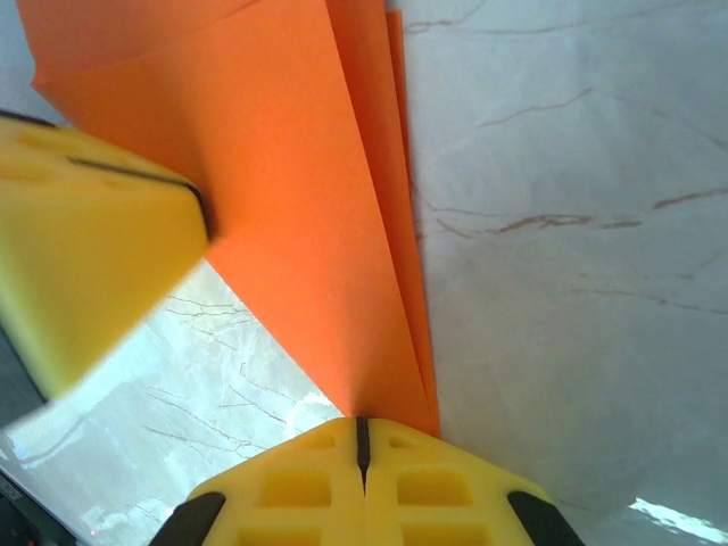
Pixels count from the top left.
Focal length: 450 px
The picture puts point (x=179, y=85) at a depth of 0.081 metres.
Point (x=294, y=430) lies at roughly 0.109 metres from the camera.
Measured point to point, the paper at (x=296, y=171) and point (x=445, y=334) are 0.036 metres apart.
The distance between the lens and the paper at (x=296, y=171) is 0.074 metres.
